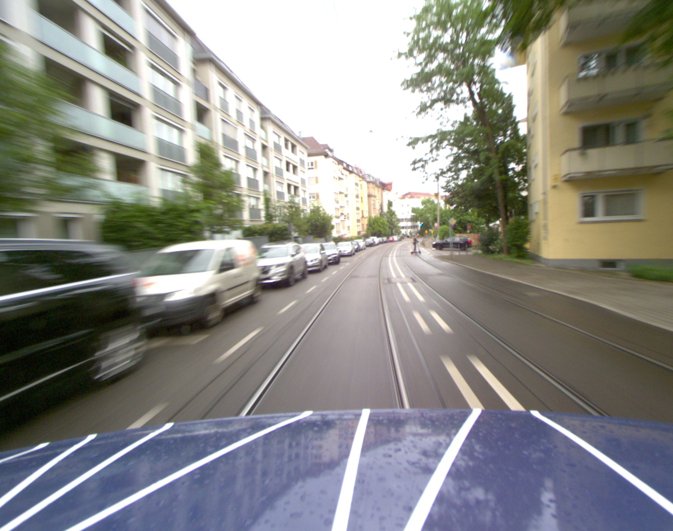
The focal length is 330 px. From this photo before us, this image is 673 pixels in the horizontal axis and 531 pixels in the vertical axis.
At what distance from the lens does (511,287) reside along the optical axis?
437 inches

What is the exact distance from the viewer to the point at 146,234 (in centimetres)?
1369

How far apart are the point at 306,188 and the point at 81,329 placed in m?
46.4

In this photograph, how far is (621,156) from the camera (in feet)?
37.1

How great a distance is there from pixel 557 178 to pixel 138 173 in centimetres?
2030

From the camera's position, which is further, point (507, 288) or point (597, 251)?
point (597, 251)

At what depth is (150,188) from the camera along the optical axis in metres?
17.7

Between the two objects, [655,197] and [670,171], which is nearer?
[670,171]

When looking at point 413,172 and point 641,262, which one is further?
point 413,172

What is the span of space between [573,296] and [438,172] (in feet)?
55.6

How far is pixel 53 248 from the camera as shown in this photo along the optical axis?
41.9 feet

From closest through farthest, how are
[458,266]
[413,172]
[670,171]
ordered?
[670,171] < [458,266] < [413,172]

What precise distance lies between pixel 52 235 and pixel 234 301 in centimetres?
920

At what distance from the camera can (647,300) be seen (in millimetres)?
7641

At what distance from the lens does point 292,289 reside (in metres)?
12.6

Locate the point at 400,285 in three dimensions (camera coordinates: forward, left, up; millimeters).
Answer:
(12593, -2522, -753)

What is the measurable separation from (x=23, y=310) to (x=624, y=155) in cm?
1661

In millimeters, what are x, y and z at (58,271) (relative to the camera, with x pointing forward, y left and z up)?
(3858, 2970, -53)

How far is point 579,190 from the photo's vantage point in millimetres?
13154

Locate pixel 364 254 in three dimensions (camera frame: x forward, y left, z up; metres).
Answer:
(34.12, -3.13, 1.16)

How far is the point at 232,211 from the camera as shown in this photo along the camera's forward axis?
16.2 metres

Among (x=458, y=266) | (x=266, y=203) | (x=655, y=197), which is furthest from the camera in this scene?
(x=266, y=203)

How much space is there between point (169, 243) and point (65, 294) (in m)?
10.4
